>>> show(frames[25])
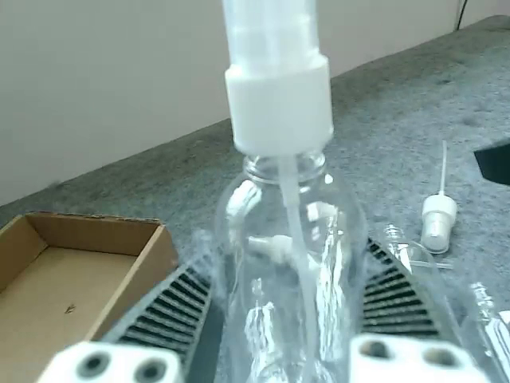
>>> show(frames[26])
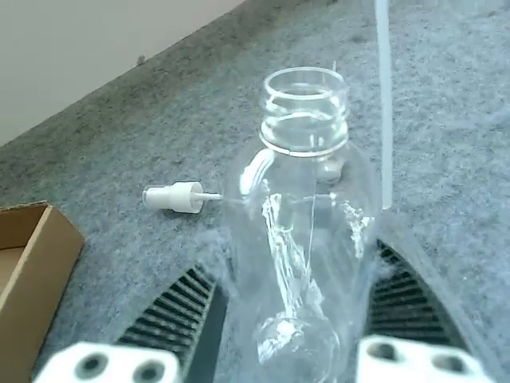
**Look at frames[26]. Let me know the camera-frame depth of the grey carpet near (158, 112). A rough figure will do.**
37 cm.

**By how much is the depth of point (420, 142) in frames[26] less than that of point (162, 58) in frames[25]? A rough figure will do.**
17 cm.

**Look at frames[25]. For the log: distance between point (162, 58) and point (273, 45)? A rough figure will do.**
38 cm.

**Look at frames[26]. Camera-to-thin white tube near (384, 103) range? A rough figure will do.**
29 cm.

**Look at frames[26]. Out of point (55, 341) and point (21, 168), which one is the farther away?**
Point (21, 168).

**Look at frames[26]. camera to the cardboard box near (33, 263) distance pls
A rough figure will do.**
22 cm.

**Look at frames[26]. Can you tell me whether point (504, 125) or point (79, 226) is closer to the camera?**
Point (504, 125).

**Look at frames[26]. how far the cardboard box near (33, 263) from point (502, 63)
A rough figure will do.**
37 cm.

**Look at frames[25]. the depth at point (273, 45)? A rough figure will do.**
8 cm.

